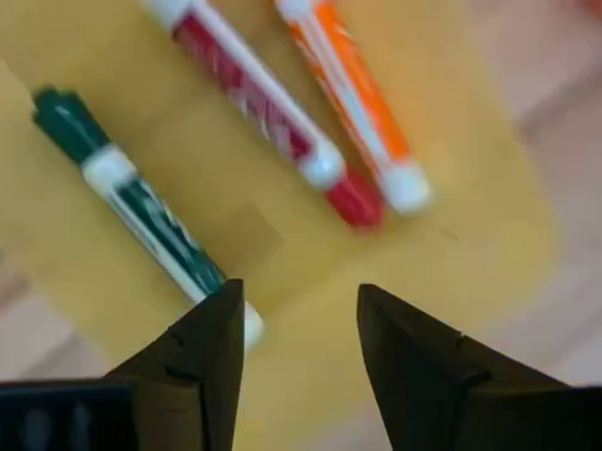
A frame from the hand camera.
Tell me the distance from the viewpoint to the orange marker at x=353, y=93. 149mm
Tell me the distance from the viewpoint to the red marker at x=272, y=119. 148mm
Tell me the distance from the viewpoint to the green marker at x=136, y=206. 145mm
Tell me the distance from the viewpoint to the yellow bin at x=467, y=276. 201mm
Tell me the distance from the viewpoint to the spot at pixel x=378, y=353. 92mm
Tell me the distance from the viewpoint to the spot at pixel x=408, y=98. 173mm
